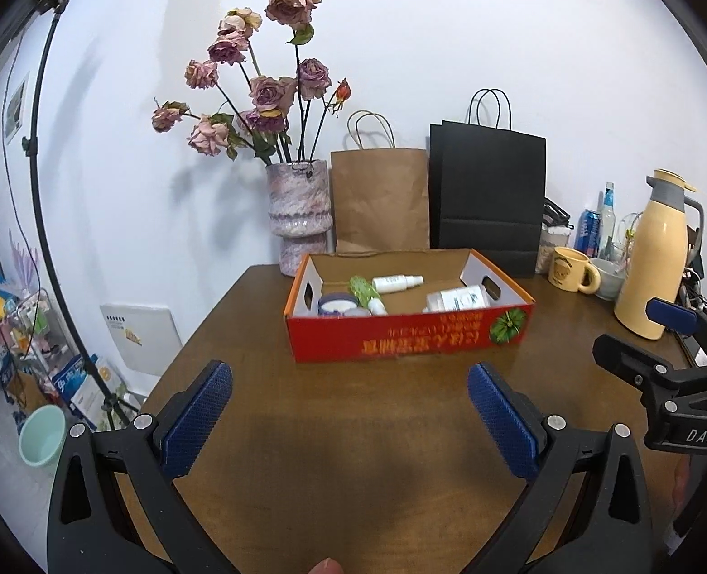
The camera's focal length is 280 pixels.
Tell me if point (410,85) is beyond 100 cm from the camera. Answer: No.
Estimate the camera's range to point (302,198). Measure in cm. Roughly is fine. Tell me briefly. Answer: The camera is 49 cm from point (302,198).
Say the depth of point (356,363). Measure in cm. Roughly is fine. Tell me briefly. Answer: Close to 33 cm.
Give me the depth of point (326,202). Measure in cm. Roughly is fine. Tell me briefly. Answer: Approximately 53 cm.
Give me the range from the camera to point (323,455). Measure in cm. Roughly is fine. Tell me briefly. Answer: Estimated at 22 cm.
